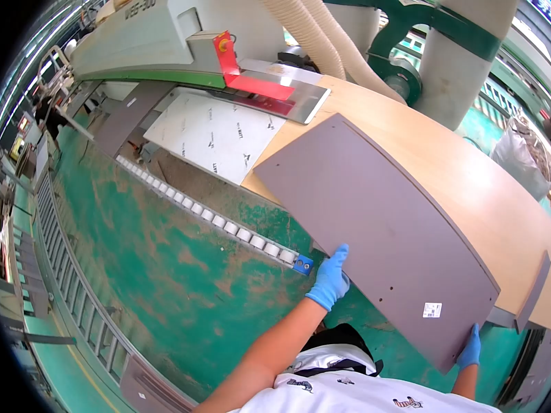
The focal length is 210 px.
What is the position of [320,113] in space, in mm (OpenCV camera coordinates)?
(150, -320, 666)

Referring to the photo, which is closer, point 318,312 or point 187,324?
point 318,312

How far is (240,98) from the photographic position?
2.431 ft

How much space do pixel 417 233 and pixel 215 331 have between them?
1466 mm

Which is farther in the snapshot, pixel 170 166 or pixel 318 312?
pixel 170 166

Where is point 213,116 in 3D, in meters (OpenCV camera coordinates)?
(-0.240, -0.336, 0.723)

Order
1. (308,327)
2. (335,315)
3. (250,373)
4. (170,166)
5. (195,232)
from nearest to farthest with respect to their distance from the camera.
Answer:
(250,373) → (308,327) → (335,315) → (195,232) → (170,166)

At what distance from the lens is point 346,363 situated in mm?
363

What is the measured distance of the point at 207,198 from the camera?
166.6 cm

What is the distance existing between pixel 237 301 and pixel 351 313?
791 mm

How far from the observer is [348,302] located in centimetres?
126.7

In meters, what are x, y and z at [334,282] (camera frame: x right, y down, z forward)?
(0.123, 0.164, 0.420)

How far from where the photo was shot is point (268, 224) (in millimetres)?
1498

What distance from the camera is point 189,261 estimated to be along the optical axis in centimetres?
151.3

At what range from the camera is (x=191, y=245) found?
1552 mm

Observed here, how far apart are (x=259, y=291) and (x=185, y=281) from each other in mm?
594

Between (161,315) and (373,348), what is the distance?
1.632 metres

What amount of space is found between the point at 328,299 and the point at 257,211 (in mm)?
1182

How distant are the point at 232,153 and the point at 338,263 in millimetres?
450

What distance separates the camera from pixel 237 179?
604 mm

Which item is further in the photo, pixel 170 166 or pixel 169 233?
pixel 170 166

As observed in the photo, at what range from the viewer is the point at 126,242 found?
5.742 feet

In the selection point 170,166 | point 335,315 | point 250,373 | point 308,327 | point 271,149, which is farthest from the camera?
point 170,166
